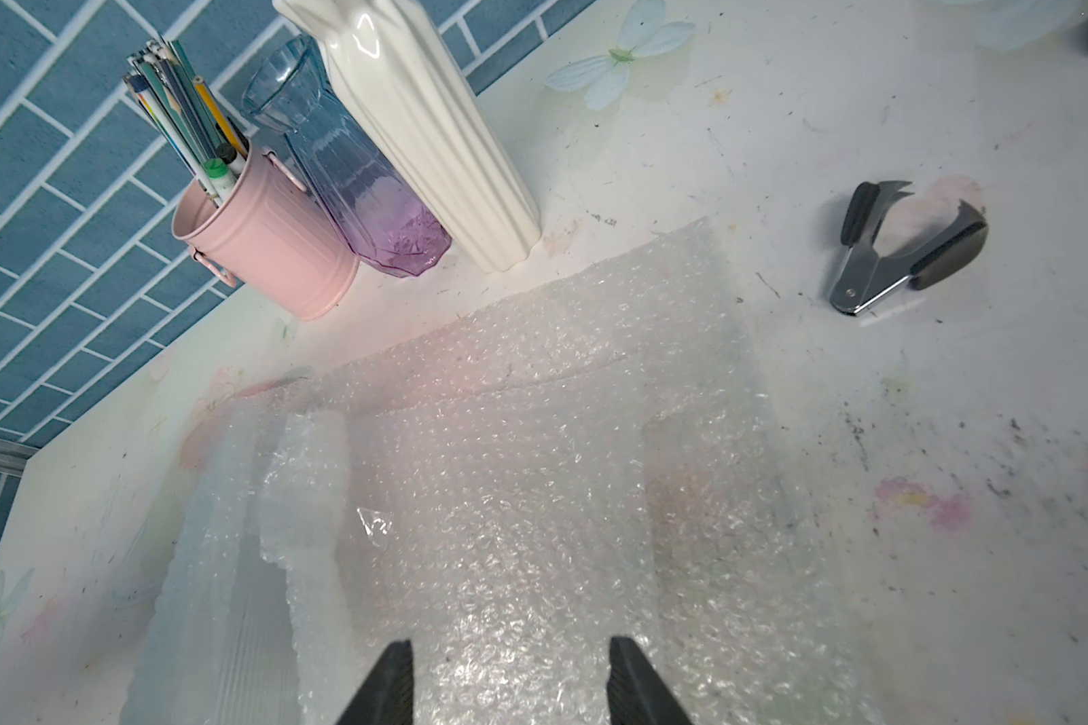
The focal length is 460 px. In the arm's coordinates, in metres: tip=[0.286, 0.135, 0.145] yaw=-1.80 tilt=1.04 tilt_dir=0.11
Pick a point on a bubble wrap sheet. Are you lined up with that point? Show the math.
Bubble wrap sheet: pixel (545, 468)
Spot straight below the gripper: (652, 657)
Error right in the picture ≈ -0.045 m
Error up in the picture ≈ 0.087 m
Picture right, in the arm's axes = (cos(yaw), sin(yaw)) = (cos(-1.80), sin(-1.80)) = (-0.227, -0.974)
Picture up, in the arm's axes = (-sin(yaw), cos(yaw)) = (0.974, -0.227)
Move = error right × picture right + error up × picture up = -0.045 × (-0.227, -0.974) + 0.087 × (0.974, -0.227) = (0.095, 0.024) m
New position = tip + move = (0.286, 0.135) + (0.095, 0.024) = (0.381, 0.159) m
Distance to move = √(0.095² + 0.024²) = 0.098 m
Lined up (within 0.02 m)? 0.098 ≥ 0.02, so no
